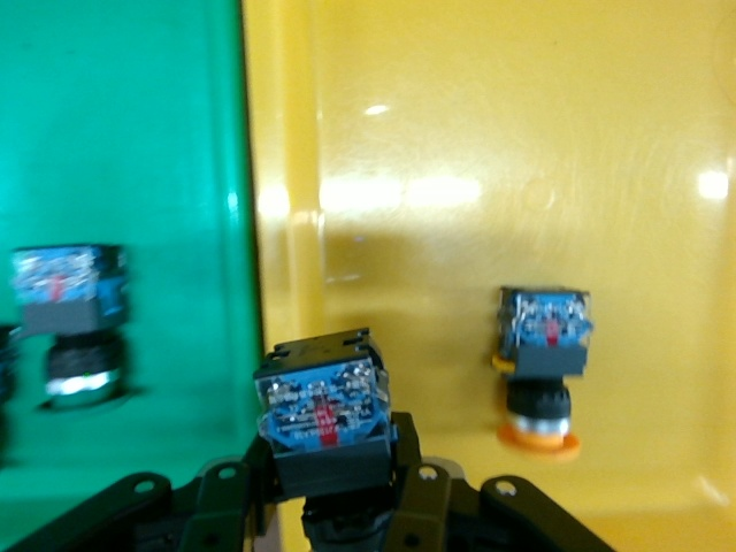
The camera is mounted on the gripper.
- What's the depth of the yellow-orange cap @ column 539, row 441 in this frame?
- Approx. 8.2 in
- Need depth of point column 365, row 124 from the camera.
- Approx. 8.4 in
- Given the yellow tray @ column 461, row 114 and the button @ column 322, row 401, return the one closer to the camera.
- The button
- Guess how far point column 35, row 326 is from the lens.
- Approx. 7.7 in
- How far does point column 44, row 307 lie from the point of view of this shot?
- Approx. 7.7 in
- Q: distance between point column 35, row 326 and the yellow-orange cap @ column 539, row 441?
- Approx. 9.3 in
